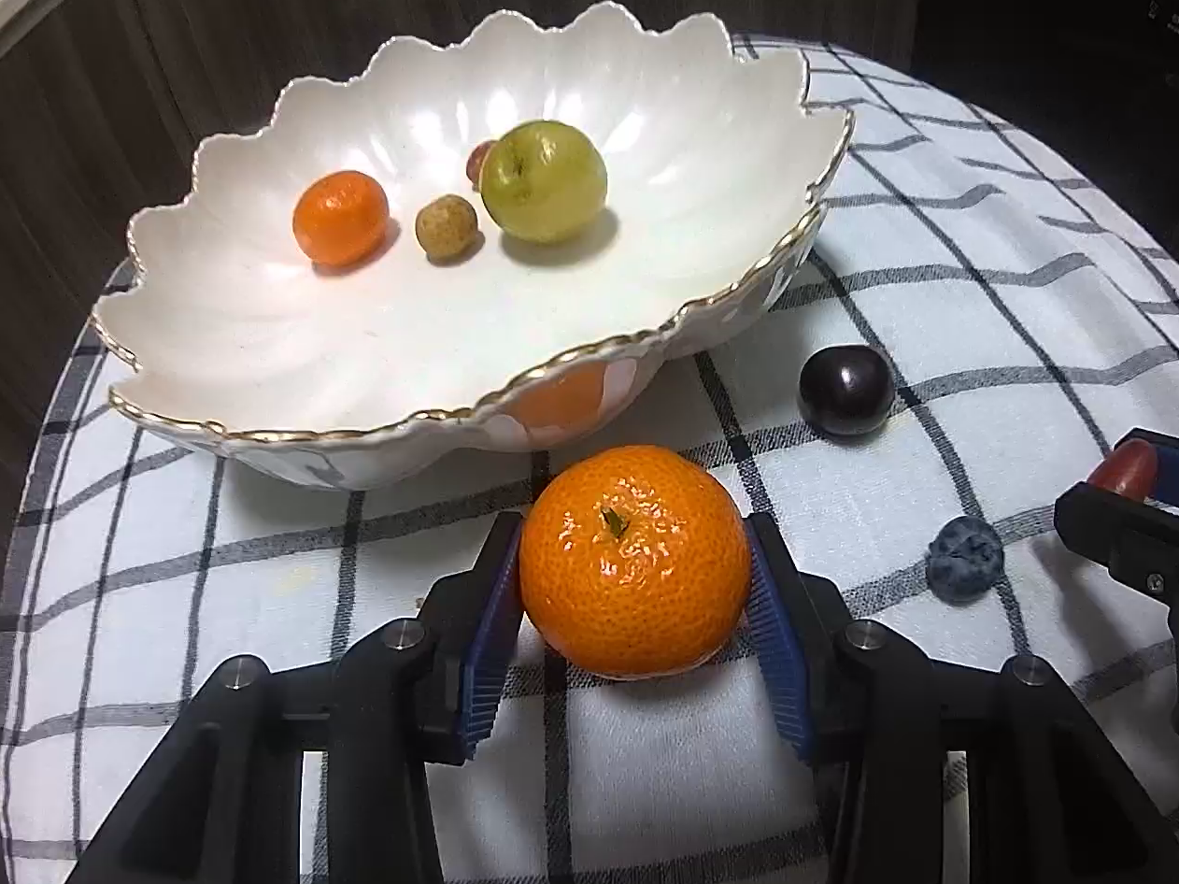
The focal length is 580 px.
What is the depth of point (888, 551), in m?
0.14
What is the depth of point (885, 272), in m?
0.20
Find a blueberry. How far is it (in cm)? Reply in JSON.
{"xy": [964, 559], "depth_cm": 12.1}
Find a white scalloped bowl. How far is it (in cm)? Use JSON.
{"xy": [715, 325], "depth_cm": 13.1}
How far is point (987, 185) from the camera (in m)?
0.22
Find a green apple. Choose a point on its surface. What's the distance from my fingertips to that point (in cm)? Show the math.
Where the fingertips would meet: pixel (632, 532), depth ≈ 13.1 cm
Green apple: pixel (544, 180), depth ≈ 19.1 cm
Ahead = object depth - fingertip depth = 19.1 - 13.1 = 6.0 cm
Right of the fingertips ≈ -3.1 cm
Down from the fingertips ≈ -10.5 cm
Total distance = √(ahead² + right² + down²) = √(6.0² + (-3.1)² + (-10.5)²) = 12.5 cm
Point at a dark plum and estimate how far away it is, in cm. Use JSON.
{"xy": [843, 391], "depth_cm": 15.4}
